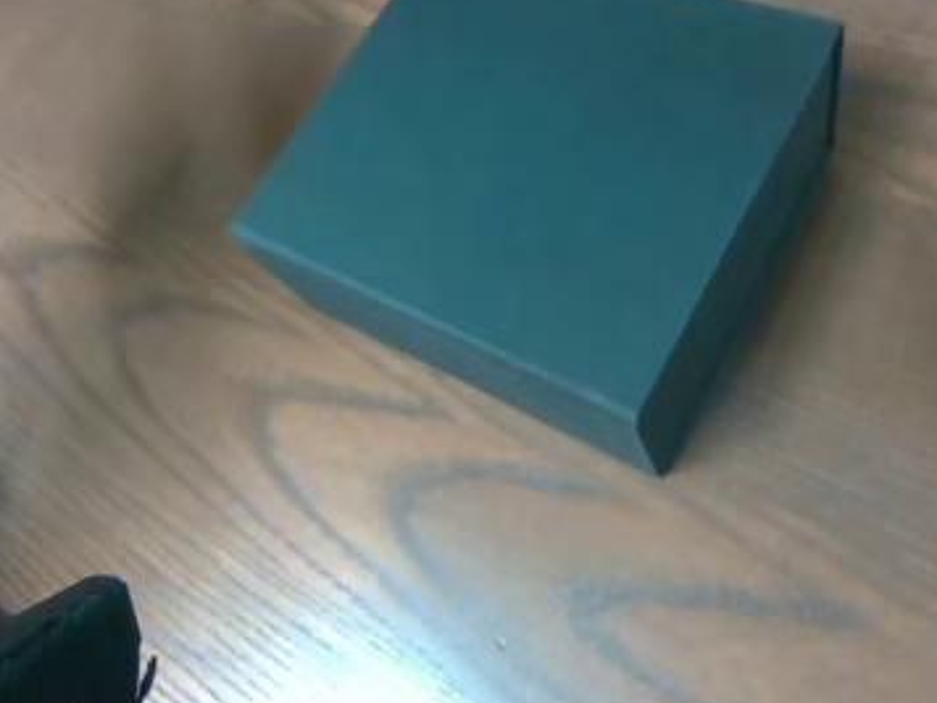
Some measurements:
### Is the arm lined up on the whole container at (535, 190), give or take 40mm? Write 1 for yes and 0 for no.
1

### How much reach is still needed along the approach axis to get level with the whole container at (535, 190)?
0.255m

